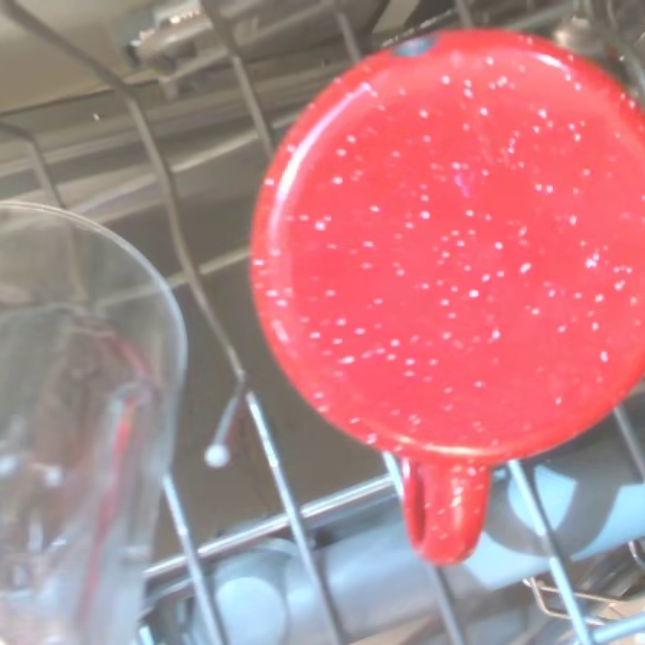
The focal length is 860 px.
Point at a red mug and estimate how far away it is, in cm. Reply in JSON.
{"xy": [470, 245], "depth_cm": 15.9}
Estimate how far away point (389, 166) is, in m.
0.158
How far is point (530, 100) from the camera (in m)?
0.155
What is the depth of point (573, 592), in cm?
24.1
